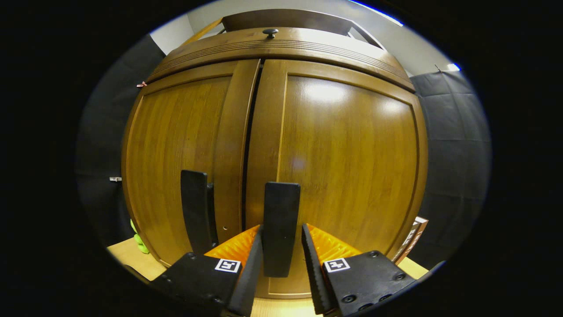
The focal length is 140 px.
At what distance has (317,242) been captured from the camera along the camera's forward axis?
9.8cm

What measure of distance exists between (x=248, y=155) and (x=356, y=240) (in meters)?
0.188

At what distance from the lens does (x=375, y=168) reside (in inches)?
5.78

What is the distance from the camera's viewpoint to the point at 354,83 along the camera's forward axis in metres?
0.146

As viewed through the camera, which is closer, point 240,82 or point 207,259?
point 207,259

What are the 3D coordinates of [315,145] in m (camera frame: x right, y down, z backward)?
(0.035, -0.019, -0.148)

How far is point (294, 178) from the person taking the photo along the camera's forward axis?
0.148m

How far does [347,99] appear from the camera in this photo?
14.8 centimetres

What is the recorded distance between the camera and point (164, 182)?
0.487ft

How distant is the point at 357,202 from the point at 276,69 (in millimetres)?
214

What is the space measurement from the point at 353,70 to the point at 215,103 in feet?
0.690

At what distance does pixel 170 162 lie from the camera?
0.149m

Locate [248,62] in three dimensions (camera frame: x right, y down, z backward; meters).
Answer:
(-0.049, -0.160, -0.149)

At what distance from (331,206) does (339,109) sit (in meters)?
0.129

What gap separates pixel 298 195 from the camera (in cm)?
12.1

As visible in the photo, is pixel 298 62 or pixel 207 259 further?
pixel 298 62

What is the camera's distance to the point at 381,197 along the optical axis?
14.7 cm

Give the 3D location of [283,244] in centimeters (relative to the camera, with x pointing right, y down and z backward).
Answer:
(0.1, 9.1, -11.8)

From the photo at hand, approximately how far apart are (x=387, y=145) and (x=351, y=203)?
0.317 ft

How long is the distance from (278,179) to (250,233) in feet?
0.229

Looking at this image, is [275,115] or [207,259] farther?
[275,115]
